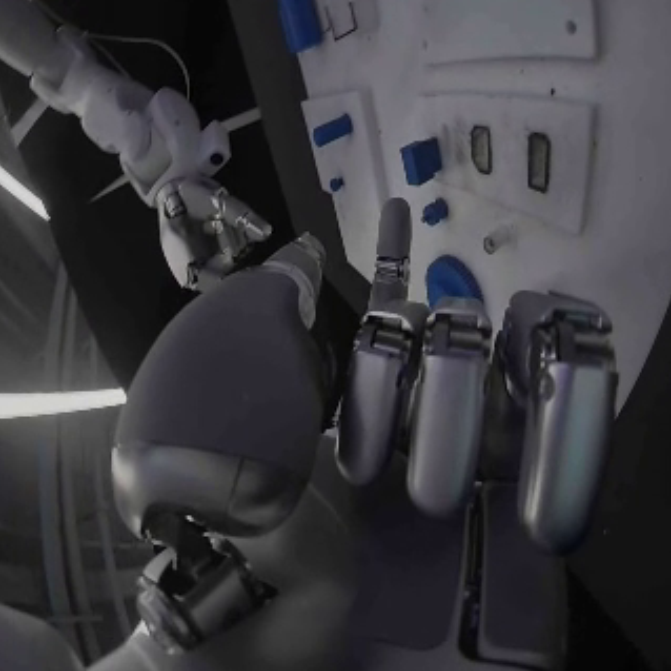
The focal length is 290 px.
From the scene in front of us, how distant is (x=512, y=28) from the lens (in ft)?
0.25

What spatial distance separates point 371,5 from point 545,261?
0.559ft

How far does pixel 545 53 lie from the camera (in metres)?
0.07

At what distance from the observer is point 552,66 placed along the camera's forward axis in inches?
2.87

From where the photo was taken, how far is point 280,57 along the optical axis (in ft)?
1.02

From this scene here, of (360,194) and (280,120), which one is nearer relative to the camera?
(360,194)

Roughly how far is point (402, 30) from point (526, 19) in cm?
8.8

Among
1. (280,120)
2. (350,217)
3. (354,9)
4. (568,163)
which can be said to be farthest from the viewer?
(280,120)

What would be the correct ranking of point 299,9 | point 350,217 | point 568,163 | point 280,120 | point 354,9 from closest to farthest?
point 568,163 → point 354,9 → point 299,9 → point 350,217 → point 280,120

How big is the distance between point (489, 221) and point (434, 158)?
4.6cm

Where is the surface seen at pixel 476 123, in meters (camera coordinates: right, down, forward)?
(0.076, -0.086, 0.121)

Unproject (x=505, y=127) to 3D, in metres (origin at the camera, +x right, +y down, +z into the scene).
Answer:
(0.084, -0.076, 0.107)

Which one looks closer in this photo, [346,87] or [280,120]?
[346,87]

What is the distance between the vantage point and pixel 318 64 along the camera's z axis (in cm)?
23.4

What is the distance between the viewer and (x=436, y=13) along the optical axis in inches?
3.99

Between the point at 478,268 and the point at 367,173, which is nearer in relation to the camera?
the point at 478,268

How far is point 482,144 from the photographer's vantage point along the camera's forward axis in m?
0.12

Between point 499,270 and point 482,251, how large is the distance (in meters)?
0.01

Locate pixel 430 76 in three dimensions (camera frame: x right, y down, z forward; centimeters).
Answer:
(5.9, -12.1, 13.5)

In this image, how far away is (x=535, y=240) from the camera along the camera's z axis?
12.8 cm

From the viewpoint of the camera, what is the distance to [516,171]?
0.375 feet

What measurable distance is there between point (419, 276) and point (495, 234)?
106 millimetres

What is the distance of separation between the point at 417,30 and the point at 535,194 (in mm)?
101
